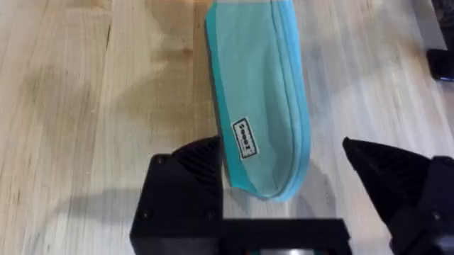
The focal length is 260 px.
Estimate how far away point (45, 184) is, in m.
0.23
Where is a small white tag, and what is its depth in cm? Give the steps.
Location: (246, 144)
Opposite edges: (238, 120), (250, 156)
Size in pixels = sqrt((250 - 238)**2 + (156 - 120)**2) = 38 px
Physical size ~ 3.3 cm
Depth = focal length * physical size / size in pixels = 260 * 3.3 / 38 = 22.6 cm
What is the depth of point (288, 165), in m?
0.20
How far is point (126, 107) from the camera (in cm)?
25.9
